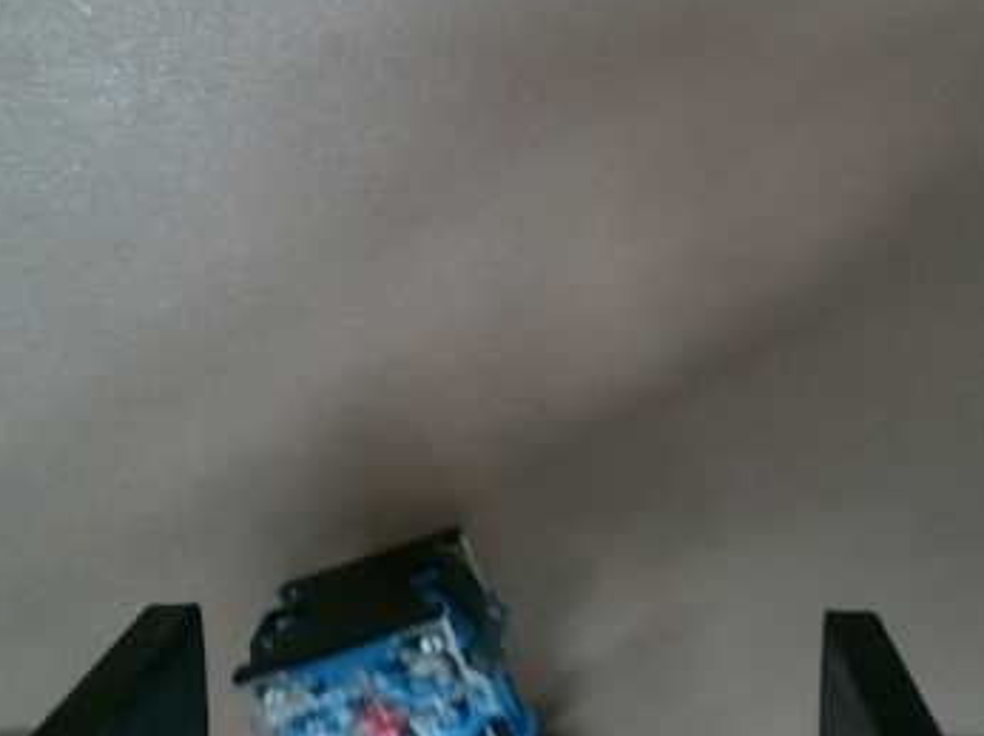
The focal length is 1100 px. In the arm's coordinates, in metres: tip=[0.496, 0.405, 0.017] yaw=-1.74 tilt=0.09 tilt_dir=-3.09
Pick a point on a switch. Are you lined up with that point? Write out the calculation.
Switch: at (379, 734)
Spot straight below the gripper: (530, 571)
Gap right in the image ≈ -0.020 m
Gap up in the image ≈ -0.007 m
Image right, in the arm's axes = (cos(yaw), sin(yaw)) = (cos(-1.74), sin(-1.74)) = (-0.168, -0.986)
Image up, in the arm's axes = (-sin(yaw), cos(yaw)) = (0.986, -0.168)
Move = gap right · image right + gap up · image up = -0.020 · (-0.168, -0.986) + (-0.007) · (0.986, -0.168) = (-0.004, 0.021) m
Target = tip + move = (0.496, 0.405) + (-0.004, 0.021) = (0.492, 0.426) m
Length of the move = √((-0.004)² + 0.021²) = 0.021 m
Lined up (within 0.02 m)? 0.021 ≥ 0.02, so no
